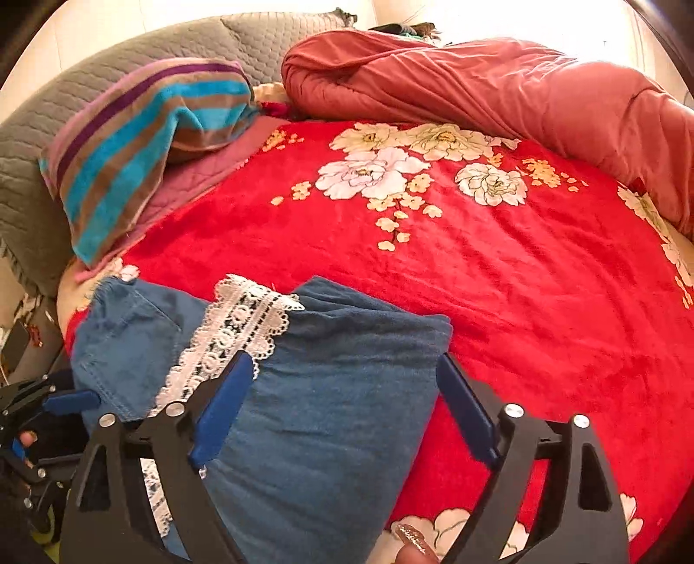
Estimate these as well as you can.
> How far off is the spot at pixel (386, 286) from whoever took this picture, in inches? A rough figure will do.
Close to 8 in.
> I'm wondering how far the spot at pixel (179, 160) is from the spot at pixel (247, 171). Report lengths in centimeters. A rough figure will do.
Estimated: 18 cm.
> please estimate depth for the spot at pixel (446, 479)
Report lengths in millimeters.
Maybe 108 mm.
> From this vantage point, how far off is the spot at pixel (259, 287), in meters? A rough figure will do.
I'd say 0.19 m.
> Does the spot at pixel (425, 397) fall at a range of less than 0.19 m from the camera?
yes
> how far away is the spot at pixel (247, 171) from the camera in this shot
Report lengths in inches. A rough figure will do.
The depth is 18 in.
